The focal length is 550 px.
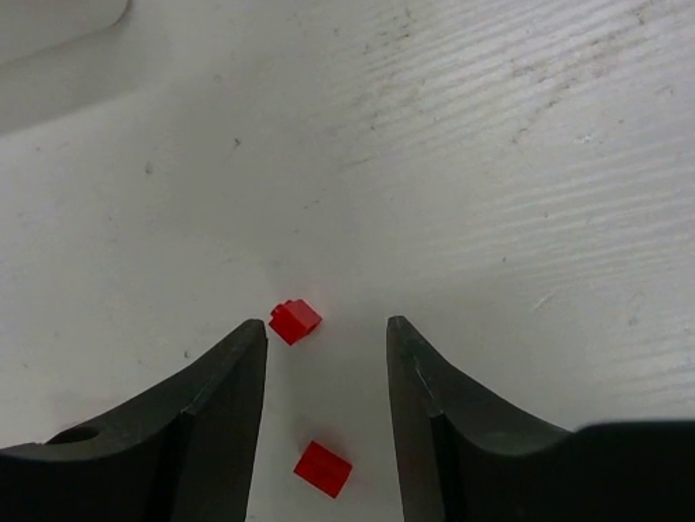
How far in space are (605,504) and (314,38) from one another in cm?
15.9

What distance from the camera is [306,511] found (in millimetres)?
182

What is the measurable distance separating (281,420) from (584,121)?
0.428ft

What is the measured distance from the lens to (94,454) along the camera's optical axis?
6.0 cm

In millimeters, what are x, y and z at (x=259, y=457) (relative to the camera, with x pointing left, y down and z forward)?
(30, 66, 184)

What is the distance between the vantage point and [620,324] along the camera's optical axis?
15.5cm

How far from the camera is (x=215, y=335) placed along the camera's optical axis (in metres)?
0.183

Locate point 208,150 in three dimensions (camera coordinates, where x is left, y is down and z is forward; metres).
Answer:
(0.045, -0.036, 0.177)

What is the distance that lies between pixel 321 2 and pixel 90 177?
9.7cm

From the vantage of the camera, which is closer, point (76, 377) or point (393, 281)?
point (393, 281)

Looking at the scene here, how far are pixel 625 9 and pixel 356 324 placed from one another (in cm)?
11.7

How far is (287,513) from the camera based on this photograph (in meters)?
0.184

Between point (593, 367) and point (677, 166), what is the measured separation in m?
0.060

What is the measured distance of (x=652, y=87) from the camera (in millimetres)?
147

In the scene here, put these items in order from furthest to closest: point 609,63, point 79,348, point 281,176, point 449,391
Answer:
point 79,348
point 281,176
point 609,63
point 449,391

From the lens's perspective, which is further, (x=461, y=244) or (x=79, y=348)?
(x=79, y=348)

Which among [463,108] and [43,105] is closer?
[463,108]

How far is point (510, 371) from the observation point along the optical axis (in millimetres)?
163

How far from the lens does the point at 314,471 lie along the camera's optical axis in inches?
6.77

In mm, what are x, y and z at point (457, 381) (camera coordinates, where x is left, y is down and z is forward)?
(-19, 21, 97)

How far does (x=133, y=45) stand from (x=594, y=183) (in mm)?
151

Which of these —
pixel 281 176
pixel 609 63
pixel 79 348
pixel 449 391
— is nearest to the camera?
pixel 449 391

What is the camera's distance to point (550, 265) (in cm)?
15.8
